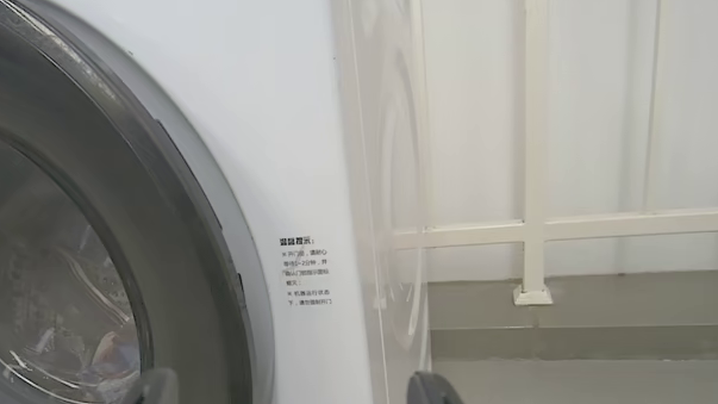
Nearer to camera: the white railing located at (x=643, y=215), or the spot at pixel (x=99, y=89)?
spot at pixel (x=99, y=89)
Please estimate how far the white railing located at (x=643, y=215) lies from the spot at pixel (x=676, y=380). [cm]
29.4
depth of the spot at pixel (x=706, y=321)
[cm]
107.6
